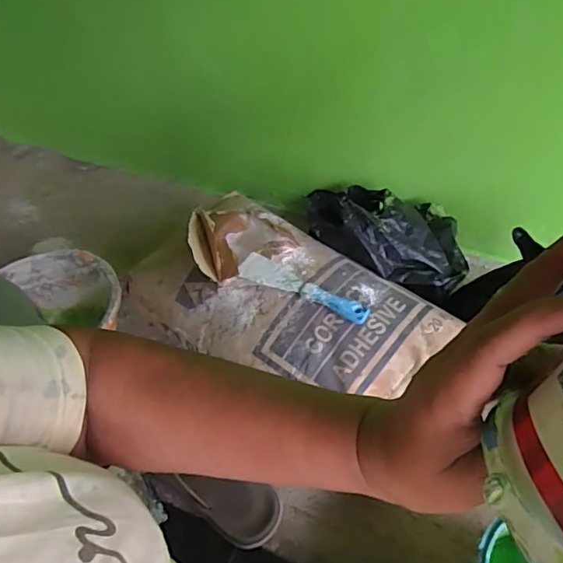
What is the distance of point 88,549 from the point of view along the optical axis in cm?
25.5

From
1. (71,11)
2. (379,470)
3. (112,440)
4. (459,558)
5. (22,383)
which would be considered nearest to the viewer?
(379,470)

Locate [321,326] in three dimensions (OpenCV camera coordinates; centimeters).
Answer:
(5.6, 6.3, 72.9)

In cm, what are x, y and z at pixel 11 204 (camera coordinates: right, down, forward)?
(-64.4, -18.2, 128.3)

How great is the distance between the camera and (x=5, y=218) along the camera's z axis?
1230mm

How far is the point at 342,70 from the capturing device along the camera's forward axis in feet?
2.452

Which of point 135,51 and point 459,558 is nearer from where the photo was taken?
point 459,558

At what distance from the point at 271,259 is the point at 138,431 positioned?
19.73 inches

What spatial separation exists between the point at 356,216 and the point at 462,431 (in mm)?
592

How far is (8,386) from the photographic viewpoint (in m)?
0.289

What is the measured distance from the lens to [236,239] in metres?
0.899

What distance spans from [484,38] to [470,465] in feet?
1.966

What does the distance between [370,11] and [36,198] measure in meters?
1.007

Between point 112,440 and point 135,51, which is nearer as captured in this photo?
point 112,440

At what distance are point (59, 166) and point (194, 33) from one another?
2.260ft

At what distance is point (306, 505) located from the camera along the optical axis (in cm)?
74.3

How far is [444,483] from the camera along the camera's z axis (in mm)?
241

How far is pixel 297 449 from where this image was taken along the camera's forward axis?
11.47 inches

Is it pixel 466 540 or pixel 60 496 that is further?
pixel 466 540

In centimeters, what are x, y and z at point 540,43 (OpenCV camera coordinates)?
(32.8, -30.2, 65.8)

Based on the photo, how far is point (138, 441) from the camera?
327mm

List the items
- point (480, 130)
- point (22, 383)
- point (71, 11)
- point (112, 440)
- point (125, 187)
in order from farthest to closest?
point (125, 187)
point (71, 11)
point (480, 130)
point (112, 440)
point (22, 383)

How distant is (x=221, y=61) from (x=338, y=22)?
11.10 inches
